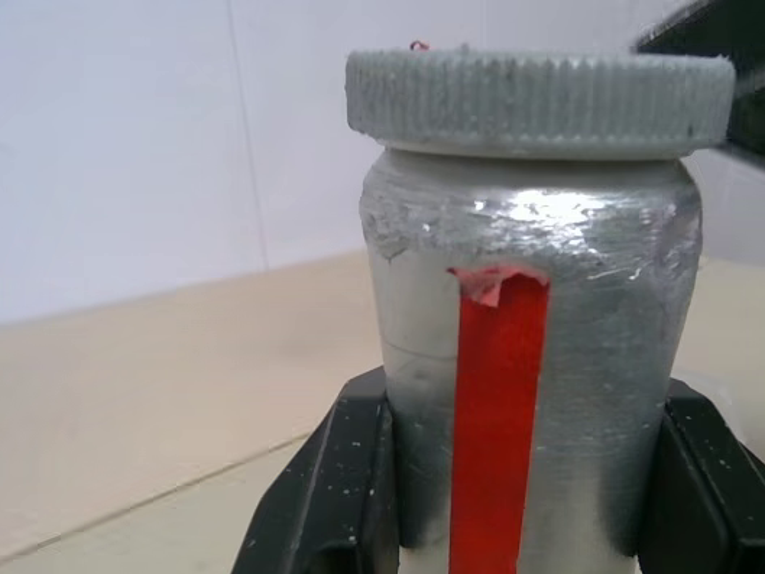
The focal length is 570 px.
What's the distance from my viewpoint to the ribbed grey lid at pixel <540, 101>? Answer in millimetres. 55mm
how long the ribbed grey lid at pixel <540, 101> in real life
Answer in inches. 1.7in
